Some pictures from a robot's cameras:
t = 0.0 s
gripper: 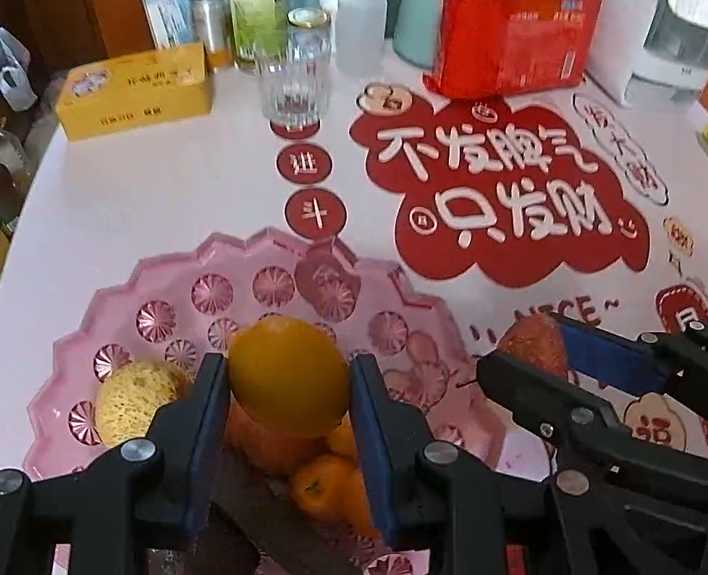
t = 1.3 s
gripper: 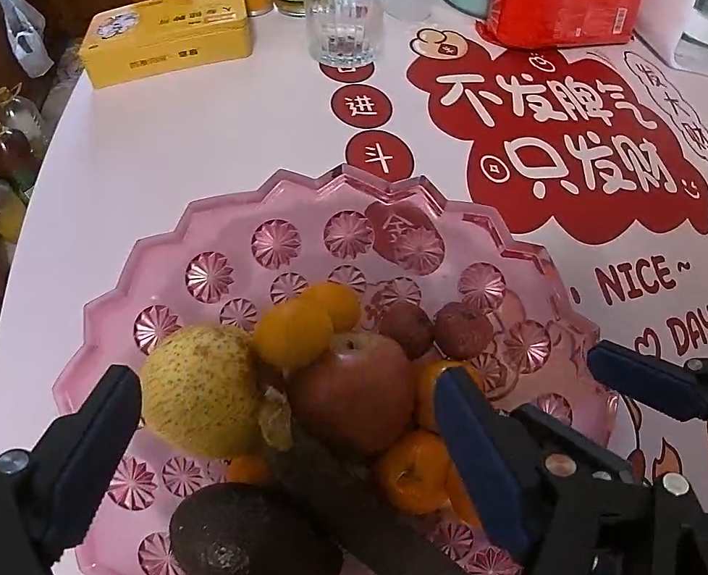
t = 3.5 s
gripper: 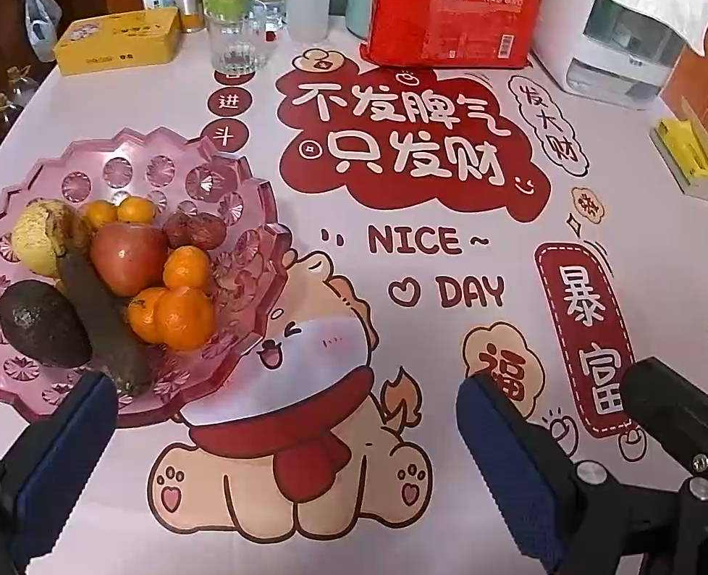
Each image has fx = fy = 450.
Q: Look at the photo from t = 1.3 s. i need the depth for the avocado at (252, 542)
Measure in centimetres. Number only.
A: 15.4
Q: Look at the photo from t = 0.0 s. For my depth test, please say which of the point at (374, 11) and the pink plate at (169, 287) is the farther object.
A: point at (374, 11)
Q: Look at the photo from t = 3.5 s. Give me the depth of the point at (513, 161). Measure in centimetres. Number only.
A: 51.6
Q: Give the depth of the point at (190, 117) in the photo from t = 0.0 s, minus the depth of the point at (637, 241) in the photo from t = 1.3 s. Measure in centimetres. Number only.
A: 12.7
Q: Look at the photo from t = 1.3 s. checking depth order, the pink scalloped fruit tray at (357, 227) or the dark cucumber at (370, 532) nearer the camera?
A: dark cucumber
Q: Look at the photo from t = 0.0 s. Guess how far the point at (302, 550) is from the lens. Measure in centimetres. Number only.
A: 21.2
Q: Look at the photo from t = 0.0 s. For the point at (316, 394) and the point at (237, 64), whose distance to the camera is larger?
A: point at (237, 64)
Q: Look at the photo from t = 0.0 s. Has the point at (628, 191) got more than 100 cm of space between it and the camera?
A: no
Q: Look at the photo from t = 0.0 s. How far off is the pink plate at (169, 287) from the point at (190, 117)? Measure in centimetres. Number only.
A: 27.3
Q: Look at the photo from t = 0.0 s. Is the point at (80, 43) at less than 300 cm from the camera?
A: yes
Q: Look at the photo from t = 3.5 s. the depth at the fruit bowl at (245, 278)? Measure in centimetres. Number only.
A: 32.8
